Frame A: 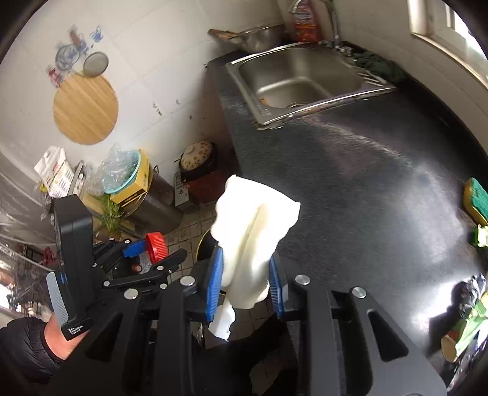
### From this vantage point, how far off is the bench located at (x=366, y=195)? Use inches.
About 9.3in.

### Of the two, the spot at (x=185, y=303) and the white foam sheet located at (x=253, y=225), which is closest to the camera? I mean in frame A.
The spot at (x=185, y=303).

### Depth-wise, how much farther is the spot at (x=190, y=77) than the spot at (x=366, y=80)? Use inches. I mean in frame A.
About 17.9in.

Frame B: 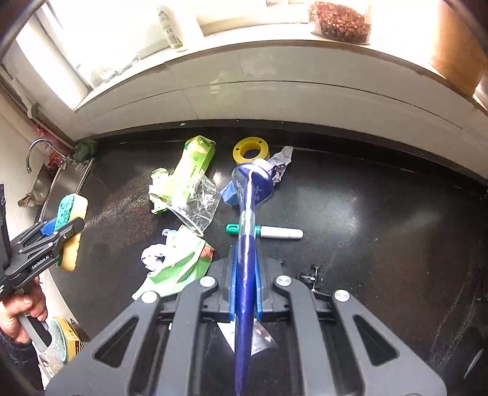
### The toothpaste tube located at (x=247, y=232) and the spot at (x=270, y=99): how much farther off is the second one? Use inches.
About 4.8in.

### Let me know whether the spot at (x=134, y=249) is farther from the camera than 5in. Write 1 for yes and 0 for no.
1

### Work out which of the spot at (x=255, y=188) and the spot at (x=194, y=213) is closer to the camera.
The spot at (x=255, y=188).

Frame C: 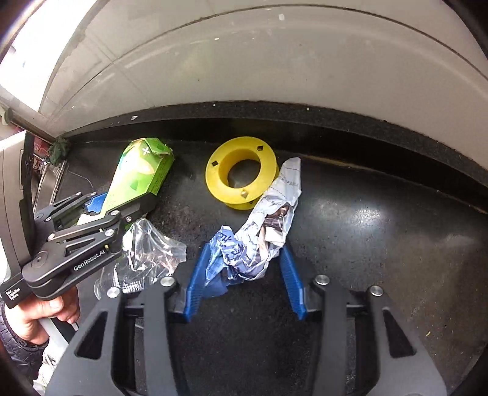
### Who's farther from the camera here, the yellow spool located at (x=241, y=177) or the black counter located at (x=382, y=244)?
The yellow spool.

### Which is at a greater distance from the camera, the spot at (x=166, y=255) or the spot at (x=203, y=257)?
The spot at (x=166, y=255).

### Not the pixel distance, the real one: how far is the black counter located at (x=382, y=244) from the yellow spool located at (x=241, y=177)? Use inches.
About 5.1in.

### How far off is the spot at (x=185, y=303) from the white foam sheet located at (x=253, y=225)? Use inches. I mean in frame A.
About 2.9in.

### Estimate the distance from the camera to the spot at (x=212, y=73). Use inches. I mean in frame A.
About 24.8in.

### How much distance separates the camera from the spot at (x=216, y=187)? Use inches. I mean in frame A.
About 46.1in.

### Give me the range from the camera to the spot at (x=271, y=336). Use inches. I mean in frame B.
About 7.4in.

